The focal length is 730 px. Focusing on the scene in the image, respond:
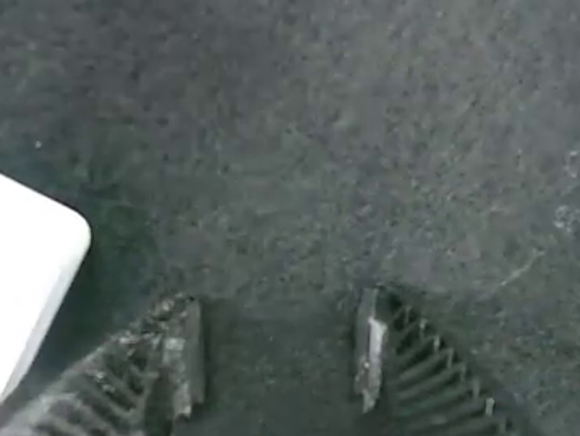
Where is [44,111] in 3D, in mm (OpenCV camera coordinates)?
(-36, -16, 108)

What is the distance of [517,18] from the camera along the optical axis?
11.3 cm

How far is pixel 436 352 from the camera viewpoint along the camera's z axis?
0.350 ft

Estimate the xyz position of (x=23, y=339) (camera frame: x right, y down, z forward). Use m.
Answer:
(-0.035, 0.016, 0.096)

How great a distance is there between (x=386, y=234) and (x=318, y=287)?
14mm

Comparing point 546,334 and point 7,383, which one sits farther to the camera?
point 546,334

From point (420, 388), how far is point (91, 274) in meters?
0.05

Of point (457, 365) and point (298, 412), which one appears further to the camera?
point (298, 412)

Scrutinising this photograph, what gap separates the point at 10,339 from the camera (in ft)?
0.32

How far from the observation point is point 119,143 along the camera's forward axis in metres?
0.11

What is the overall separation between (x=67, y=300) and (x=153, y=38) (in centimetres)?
4.3

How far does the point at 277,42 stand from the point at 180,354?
0.158 feet

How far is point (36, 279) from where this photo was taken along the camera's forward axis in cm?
9.8

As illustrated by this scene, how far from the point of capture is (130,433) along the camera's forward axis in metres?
0.09

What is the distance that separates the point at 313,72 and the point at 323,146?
0.01 m

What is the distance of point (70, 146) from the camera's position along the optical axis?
11.0 cm

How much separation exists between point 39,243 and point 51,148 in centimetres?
1.7

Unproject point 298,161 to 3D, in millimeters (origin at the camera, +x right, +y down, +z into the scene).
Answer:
(1, -9, 114)

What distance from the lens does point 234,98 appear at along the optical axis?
0.11m

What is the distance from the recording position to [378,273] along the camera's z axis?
120 millimetres
